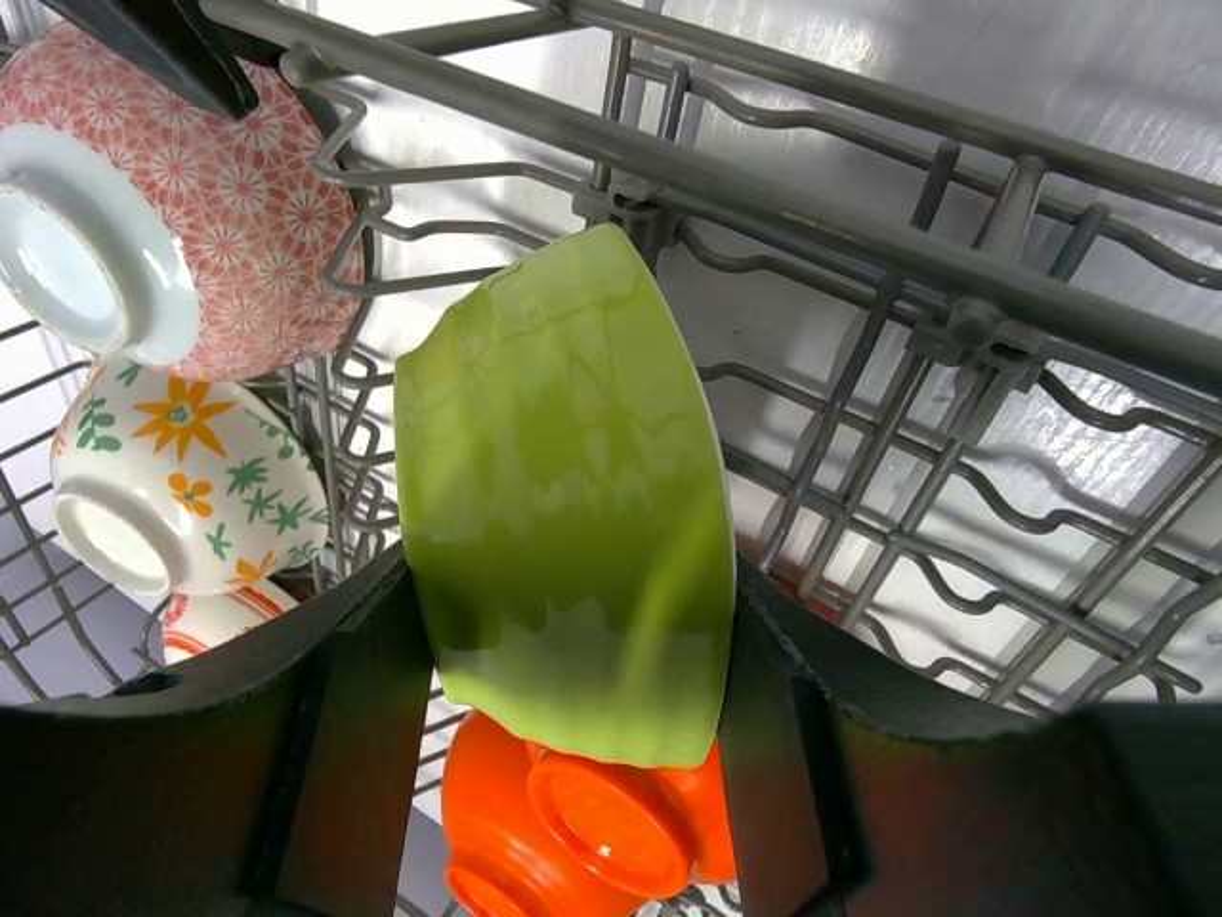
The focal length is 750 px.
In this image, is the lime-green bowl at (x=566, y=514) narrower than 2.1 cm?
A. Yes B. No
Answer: B
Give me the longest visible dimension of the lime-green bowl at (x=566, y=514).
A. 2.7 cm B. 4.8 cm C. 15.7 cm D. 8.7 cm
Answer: D
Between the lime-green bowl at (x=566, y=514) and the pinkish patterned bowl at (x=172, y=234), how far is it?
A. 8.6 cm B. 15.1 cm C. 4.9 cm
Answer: B
